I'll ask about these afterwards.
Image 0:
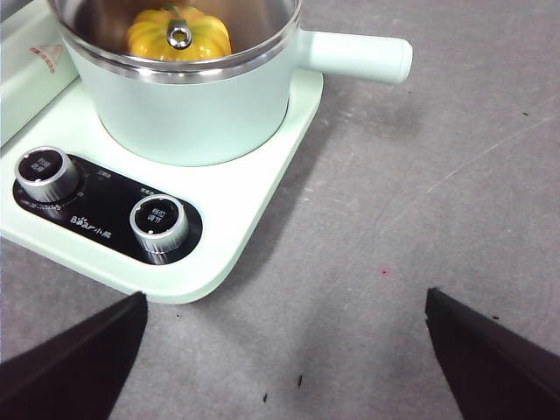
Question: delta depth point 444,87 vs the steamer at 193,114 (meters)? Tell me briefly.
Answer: About 0.20 meters.

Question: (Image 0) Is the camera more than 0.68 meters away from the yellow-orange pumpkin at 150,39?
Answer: no

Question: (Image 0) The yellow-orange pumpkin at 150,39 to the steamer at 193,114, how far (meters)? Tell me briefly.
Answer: About 0.08 meters.

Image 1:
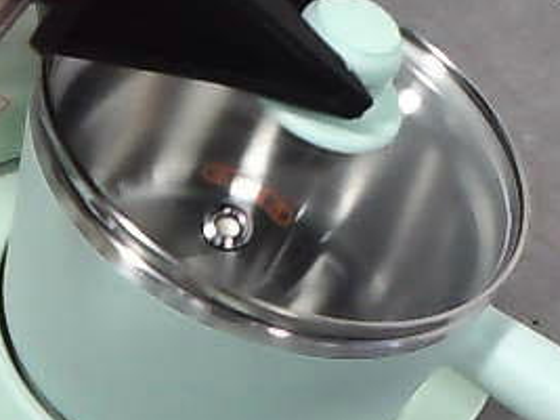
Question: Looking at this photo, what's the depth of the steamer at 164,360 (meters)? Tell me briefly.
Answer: Roughly 0.27 meters from the viewpoint.

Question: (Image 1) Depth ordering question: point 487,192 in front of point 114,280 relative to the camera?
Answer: no

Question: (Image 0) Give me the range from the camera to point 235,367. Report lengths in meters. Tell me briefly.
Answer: Somewhere near 0.28 meters.

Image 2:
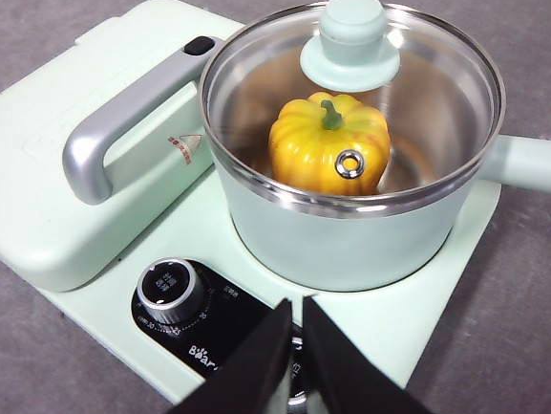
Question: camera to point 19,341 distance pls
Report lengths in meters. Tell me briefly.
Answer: The depth is 0.32 meters.

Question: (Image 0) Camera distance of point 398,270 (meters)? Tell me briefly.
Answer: Its depth is about 0.33 meters.

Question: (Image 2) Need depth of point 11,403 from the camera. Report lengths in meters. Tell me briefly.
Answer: Depth: 0.29 meters.

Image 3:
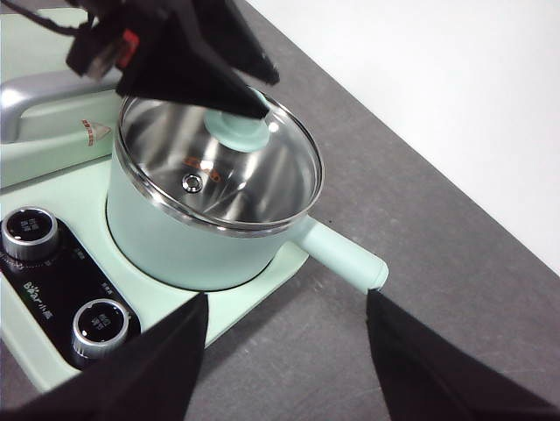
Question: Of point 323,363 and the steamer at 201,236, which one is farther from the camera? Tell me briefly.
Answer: It would be point 323,363.

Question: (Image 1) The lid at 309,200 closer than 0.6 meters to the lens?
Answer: yes

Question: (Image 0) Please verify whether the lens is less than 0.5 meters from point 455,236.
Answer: yes

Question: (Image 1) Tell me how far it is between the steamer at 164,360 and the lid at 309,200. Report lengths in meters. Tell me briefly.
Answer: My estimate is 0.09 meters.

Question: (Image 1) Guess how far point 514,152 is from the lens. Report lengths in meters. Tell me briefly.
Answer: Its depth is about 0.33 meters.

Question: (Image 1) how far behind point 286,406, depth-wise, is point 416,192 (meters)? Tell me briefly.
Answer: 0.06 meters, approximately.

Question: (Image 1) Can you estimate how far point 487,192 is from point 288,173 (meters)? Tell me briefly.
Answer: Around 0.07 meters, point to point.

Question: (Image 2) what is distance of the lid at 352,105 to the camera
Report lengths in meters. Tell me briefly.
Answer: I'd say 0.28 meters.

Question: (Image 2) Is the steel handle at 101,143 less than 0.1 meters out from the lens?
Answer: no

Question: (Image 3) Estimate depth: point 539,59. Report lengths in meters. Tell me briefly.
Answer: Approximately 0.56 meters.

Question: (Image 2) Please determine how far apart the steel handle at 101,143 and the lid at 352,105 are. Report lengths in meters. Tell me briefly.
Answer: Roughly 0.15 meters in a straight line.

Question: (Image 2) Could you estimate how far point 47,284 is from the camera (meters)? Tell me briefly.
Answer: I'd estimate 0.26 meters.

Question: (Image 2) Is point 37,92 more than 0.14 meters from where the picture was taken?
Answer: yes

